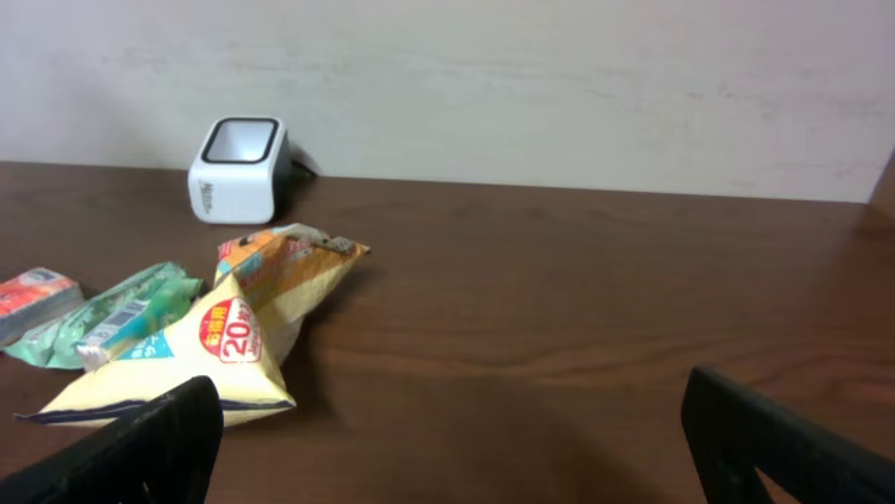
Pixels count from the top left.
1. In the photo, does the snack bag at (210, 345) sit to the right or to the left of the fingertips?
left
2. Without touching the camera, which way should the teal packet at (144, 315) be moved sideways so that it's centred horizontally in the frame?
right
